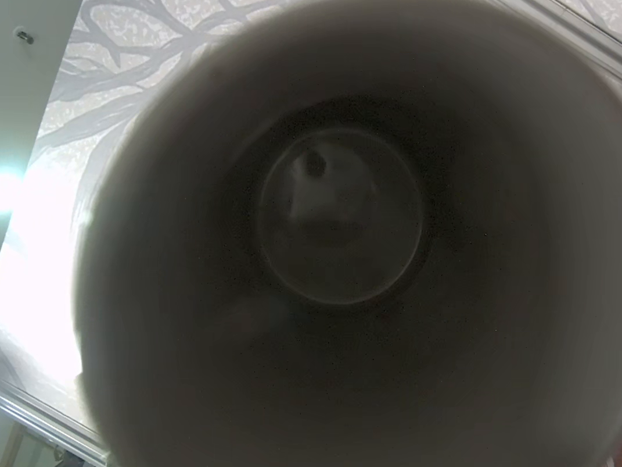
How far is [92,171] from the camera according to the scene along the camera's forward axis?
0.796 m

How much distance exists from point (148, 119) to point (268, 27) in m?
0.020

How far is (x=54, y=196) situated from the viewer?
32.22 inches

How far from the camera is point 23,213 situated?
0.837 m

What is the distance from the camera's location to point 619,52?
53.0 cm

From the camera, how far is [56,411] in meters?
0.864

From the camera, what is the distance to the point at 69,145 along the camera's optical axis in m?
0.801

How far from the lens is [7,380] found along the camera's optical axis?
88.4cm

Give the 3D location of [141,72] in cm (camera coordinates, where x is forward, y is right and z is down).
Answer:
(75.8, -27.3, -24.8)

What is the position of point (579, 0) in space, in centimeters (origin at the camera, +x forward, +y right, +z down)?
(51.8, 37.7, -30.6)

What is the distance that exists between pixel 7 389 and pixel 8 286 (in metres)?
0.201

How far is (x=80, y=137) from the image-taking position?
795mm

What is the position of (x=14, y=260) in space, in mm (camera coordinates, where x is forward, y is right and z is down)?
(852, -540, 55)

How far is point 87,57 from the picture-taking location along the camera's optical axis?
0.778 metres

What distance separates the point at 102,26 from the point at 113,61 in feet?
0.175
